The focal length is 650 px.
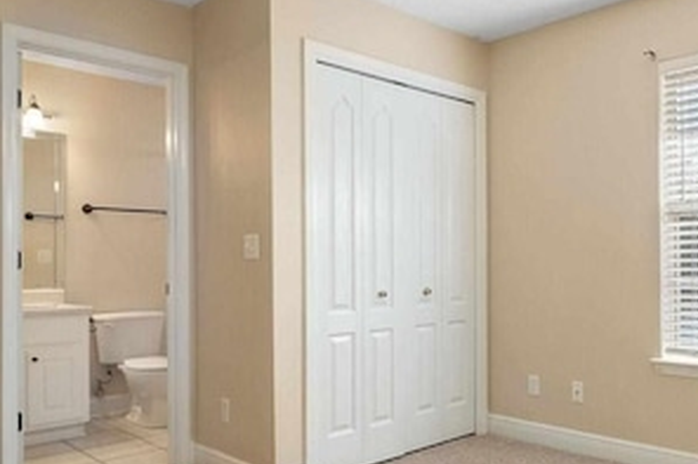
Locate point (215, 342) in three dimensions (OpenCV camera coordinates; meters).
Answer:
(-0.69, 0.60, 3.61)

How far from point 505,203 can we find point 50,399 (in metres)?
3.12

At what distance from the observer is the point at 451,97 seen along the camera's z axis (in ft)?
13.4

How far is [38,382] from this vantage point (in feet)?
14.0

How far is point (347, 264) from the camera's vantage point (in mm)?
3508

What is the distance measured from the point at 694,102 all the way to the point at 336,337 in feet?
7.33

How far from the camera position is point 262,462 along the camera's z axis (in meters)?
3.20

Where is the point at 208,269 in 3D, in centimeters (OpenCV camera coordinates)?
(-73, 22, 368)

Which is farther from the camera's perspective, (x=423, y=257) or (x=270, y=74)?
(x=423, y=257)

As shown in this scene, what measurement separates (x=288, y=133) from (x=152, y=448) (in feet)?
7.24

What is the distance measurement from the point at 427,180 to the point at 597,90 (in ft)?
3.62

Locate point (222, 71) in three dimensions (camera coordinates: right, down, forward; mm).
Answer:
(-635, -836, 3613)

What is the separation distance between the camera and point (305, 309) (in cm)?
329

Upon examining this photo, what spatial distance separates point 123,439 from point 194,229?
62.6 inches

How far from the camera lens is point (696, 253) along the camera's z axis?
3191 millimetres

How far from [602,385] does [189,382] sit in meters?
2.32

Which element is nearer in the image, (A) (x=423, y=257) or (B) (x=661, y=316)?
(B) (x=661, y=316)

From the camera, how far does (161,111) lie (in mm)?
5291

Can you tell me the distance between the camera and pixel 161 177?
536cm

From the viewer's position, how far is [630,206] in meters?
3.43
